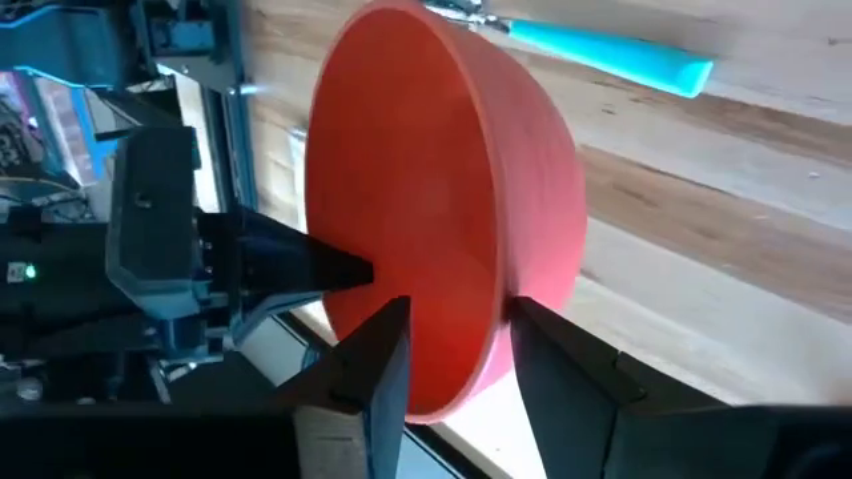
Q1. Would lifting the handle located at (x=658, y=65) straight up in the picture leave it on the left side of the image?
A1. no

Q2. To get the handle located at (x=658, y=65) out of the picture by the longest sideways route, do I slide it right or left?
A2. left

